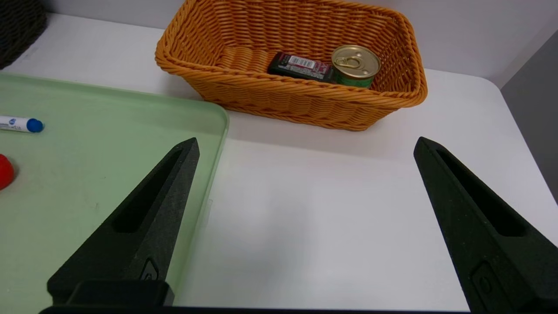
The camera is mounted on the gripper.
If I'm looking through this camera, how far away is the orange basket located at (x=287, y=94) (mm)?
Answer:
308 mm
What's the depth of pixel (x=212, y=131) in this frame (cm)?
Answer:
34.8 cm
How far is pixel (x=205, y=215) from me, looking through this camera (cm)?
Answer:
28.7 cm
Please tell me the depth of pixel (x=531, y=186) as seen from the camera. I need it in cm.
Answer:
34.6 cm
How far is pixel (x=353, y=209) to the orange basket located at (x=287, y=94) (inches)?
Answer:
5.7 in
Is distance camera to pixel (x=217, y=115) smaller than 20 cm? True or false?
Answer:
false
